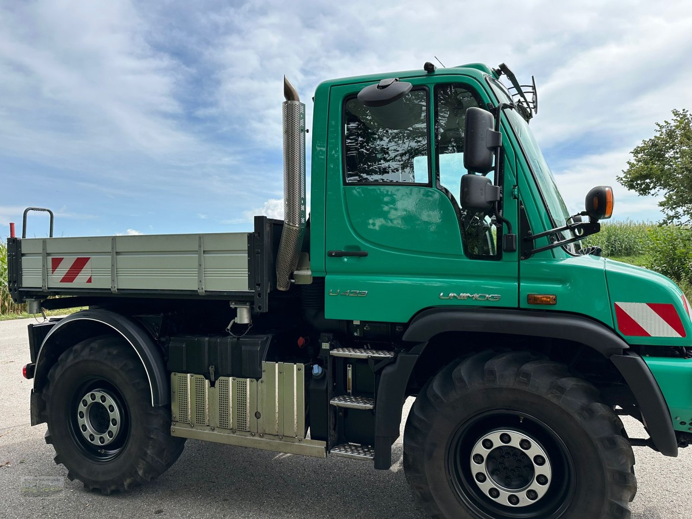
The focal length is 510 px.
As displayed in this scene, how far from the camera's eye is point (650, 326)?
2932 mm

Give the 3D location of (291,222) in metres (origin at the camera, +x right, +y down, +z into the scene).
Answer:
(-0.39, -0.27, 3.68)

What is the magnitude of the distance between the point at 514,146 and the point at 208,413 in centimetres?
297

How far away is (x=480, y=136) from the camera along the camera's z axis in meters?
2.87

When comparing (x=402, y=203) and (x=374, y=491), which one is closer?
(x=402, y=203)

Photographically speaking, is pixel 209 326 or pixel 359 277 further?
pixel 209 326

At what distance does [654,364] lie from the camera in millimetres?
2906

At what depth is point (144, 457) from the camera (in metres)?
4.00

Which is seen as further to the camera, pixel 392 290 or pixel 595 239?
pixel 595 239

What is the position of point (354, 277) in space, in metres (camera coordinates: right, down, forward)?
(0.06, 0.12, 3.49)

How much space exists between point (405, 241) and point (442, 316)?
1.80 ft

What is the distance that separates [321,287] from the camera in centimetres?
382

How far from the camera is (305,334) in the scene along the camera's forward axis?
13.7 ft

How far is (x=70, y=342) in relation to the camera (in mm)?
4566

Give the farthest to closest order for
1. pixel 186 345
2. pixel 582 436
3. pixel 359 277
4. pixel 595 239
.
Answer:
pixel 595 239, pixel 186 345, pixel 359 277, pixel 582 436

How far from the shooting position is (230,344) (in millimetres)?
3943

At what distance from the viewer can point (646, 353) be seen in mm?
3018

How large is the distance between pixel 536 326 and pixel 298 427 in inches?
71.0

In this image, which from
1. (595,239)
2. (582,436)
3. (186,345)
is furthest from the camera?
(595,239)

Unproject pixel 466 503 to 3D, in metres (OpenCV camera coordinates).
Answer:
(0.74, 1.51, 3.14)

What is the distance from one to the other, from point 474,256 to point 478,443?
1.15 metres

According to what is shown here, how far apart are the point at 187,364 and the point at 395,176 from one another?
7.30ft

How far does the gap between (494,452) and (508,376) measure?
1.66ft
